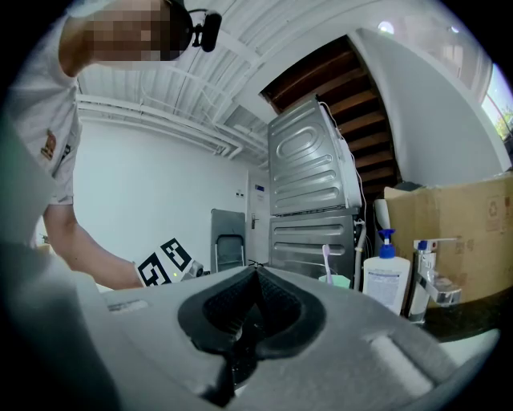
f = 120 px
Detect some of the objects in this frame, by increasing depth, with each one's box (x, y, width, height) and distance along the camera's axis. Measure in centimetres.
- green cup: [318, 275, 32, 14]; 21.5 cm
- pink toothbrush: [322, 244, 11, 41]; 29.6 cm
- metal appliance: [268, 96, 94, 183]; 60.5 cm

